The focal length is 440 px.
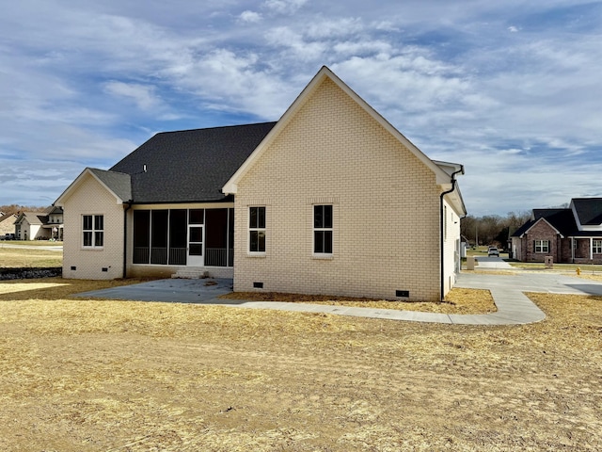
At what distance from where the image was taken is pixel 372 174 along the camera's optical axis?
47.6ft

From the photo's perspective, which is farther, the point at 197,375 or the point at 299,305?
the point at 299,305

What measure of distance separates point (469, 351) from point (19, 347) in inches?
331

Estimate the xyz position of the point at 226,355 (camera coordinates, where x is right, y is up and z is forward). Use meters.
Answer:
(-1.32, -2.29, 7.80)

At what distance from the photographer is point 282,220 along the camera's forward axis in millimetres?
15727

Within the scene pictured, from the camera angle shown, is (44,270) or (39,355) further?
(44,270)

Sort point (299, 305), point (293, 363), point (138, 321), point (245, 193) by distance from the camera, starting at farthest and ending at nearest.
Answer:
point (245, 193), point (299, 305), point (138, 321), point (293, 363)

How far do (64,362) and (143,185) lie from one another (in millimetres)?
16635

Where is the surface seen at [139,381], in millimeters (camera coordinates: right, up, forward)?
(-2301, -2220, 6285)

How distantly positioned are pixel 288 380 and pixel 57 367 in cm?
372

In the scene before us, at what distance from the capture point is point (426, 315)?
11.7 m

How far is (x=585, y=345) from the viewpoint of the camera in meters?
8.75

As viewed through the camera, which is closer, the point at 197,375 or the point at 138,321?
the point at 197,375

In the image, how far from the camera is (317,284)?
49.9 ft

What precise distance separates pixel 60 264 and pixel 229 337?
26.8 m

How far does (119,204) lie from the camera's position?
70.8 ft

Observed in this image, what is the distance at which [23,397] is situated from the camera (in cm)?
561

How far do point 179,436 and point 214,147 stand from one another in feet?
67.2

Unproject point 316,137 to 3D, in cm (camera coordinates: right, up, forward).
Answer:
(54, 310, 1535)

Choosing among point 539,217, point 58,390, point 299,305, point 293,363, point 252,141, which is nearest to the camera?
point 58,390

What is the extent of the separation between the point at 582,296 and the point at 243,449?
16.5m

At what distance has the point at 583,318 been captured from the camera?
1166cm

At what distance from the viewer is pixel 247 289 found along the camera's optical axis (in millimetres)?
16219
